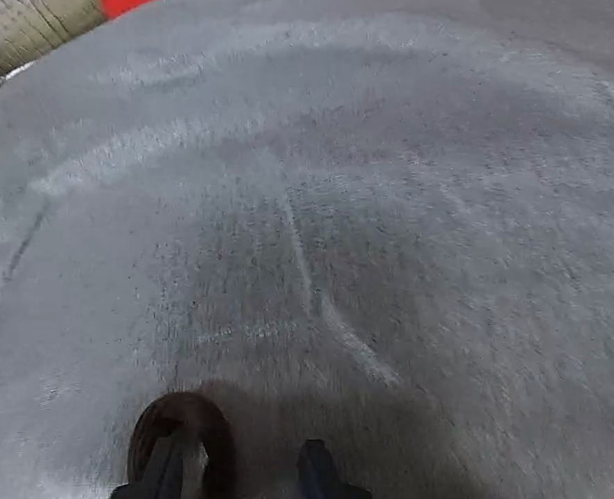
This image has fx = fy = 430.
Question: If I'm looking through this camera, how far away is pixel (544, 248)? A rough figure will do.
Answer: 5 inches.

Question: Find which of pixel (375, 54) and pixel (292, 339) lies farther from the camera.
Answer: Pixel (375, 54).

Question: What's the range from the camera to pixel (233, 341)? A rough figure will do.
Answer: 6 inches.

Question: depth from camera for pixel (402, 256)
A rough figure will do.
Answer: 6 inches.

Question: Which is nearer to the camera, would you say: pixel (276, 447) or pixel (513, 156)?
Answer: Pixel (276, 447).

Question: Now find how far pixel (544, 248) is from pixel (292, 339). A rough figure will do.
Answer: 4 inches.

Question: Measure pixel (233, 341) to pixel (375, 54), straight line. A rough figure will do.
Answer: 7 inches.

